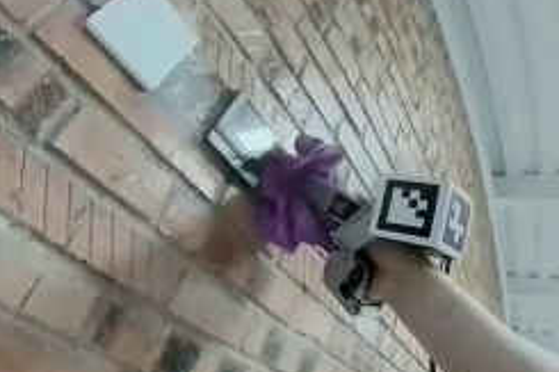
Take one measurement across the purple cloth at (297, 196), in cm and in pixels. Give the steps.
Actual size ~ 15.5 cm
Edge pixels: (289, 252), (307, 134)
Size in pixels = sqrt((307 - 289)**2 + (252 - 134)**2) = 119 px
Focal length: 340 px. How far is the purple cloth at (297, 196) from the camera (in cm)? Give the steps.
Distance from the camera = focal length * actual size / size in pixels = 340 * 15.5 / 119 = 44.3 cm
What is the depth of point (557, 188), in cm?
179.5
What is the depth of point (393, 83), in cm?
75.2
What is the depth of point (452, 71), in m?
1.190
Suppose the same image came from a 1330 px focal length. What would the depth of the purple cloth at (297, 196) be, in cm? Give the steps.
Distance from the camera = focal length * actual size / size in pixels = 1330 * 15.5 / 119 = 173.2 cm
